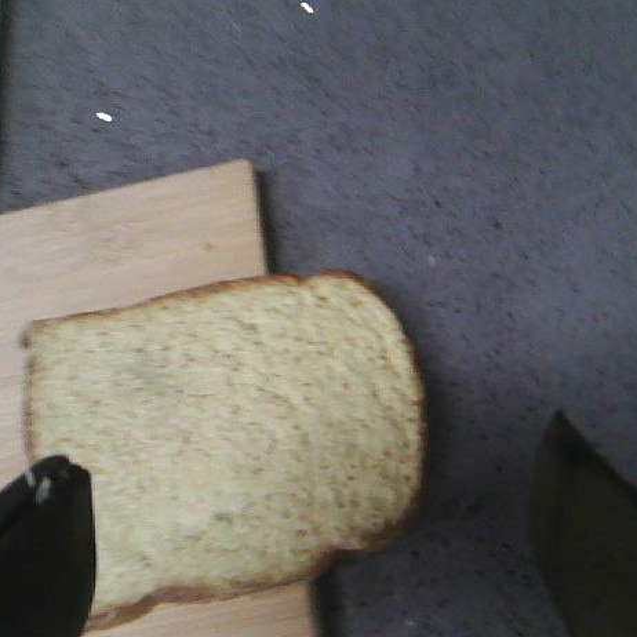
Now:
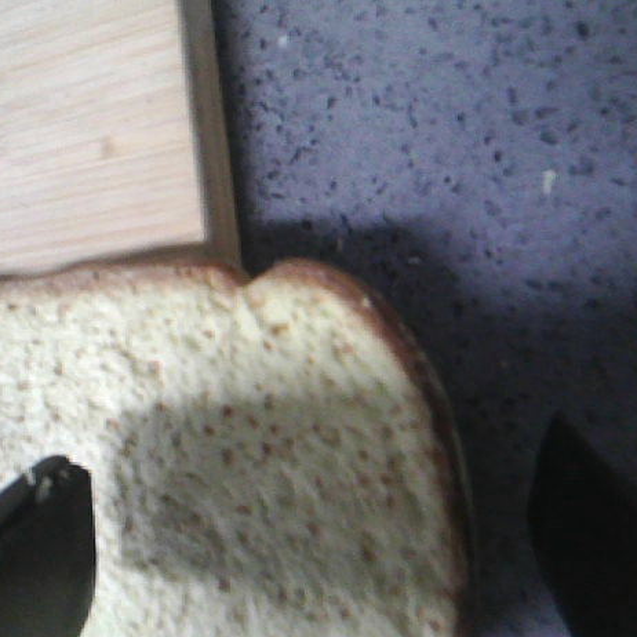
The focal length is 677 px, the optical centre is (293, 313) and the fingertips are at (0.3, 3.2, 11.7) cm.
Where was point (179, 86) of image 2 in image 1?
[254, 218]
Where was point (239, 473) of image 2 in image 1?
[305, 367]
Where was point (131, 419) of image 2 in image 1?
[239, 352]
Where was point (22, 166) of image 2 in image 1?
[150, 258]
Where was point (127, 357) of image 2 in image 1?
[238, 322]
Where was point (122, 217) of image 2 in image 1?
[218, 275]
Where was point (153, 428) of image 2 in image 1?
[253, 354]
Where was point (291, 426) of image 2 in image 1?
[332, 341]
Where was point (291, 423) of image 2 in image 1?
[332, 339]
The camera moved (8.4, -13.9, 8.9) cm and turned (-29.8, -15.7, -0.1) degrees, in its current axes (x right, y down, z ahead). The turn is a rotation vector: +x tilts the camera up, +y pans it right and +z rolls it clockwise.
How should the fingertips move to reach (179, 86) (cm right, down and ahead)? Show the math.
In image 1: (254, 218)
Lens distortion: small
With the camera's turn undone = (254, 218) rotated by (29.8, 15.7, 0.1) degrees = (462, -223)
Disparity in y = -223 - 86 = -309 px
Pixels from centre = -223 - 313 = -536 px
Depth = (focal length * move down - pixels from centre * move ahead) / disparity = (677 * (-13.9) - (-536) * 8.9) / (-309) = (-9410.3 - (-4770.4)) / (-309) = -4639.9 / (-309) = 15.0 cm
Right of the camera = (x - centre x) * depth / focal length = (179 - 293) * 15.0 / 677 = -2.5 cm
Down from the camera = (y - centre y) * depth / focal length = (86 - 313) * 15.0 / 677 = -5.0 cm
From the fingertips = (right, down, depth) - fingertips = (-2.5, -5.0, 15.0) - (0.3, 3.2, 11.7) = (-2.8, -8.2, 3.3) cm
Would closing now pinch that exact spot? no
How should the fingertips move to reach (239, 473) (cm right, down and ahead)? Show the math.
In image 1: (305, 367)
Lens distortion: small
With the camera's turn undone = (305, 367) rotated by (29.8, 15.7, 0.1) degrees = (513, -15)
Disparity in y = -15 - 473 = -488 px
Pixels from centre = -15 - 313 = -328 px
Depth = (focal length * move down - pixels from centre * move ahead) / disparity = (677 * (-13.9) - (-328) * 8.9) / (-488) = (-9410.3 - (-2919.2)) / (-488) = -6491.1 / (-488) = 13.3 cm
Right of the camera = (x - centre x) * depth / focal length = (239 - 293) * 13.3 / 677 = -1.1 cm
Down from the camera = (y - centre y) * depth / focal length = (473 - 313) * 13.3 / 677 = 3.1 cm
From the fingertips = (right, down, depth) - fingertips = (-1.1, 3.1, 13.3) - (0.3, 3.2, 11.7) = (-1.4, -0.1, 1.6) cm
Would closing now pinch that exact spot? no
